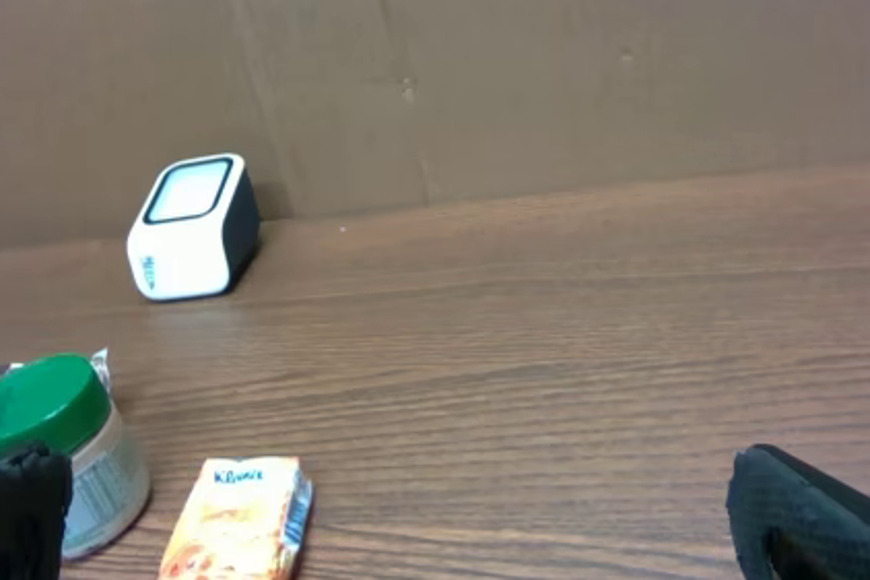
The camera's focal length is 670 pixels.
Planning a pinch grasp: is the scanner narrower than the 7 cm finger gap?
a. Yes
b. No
b

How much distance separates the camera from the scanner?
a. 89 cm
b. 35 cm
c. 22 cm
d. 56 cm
d

